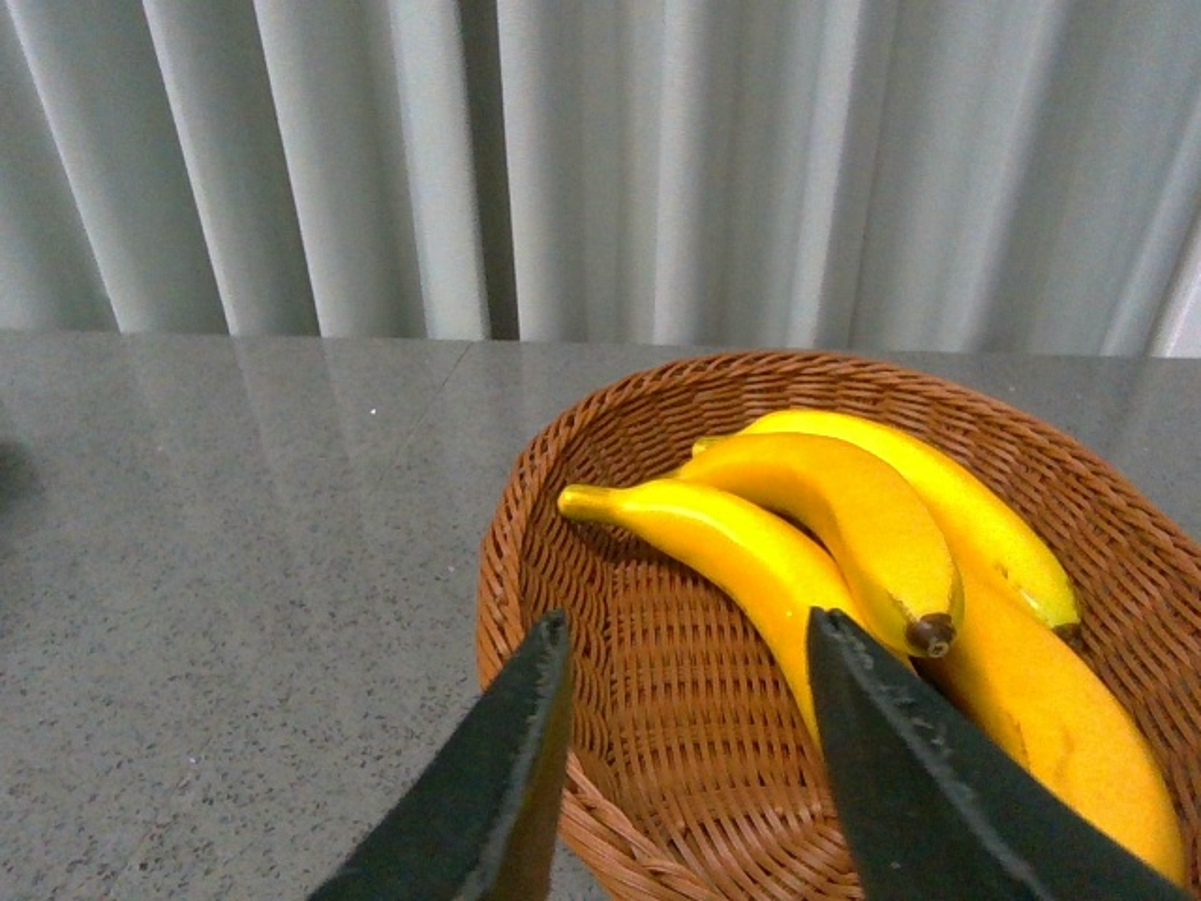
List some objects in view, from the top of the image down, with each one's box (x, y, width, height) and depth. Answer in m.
1. white curtain: [0, 0, 1201, 355], 0.575 m
2. brown wicker basket: [477, 351, 724, 548], 0.254 m
3. yellow banana: [743, 409, 338, 235], 0.311 m
4. yellow banana: [677, 434, 286, 223], 0.240 m
5. yellow banana: [557, 479, 304, 268], 0.290 m
6. yellow banana: [916, 565, 272, 321], 0.233 m

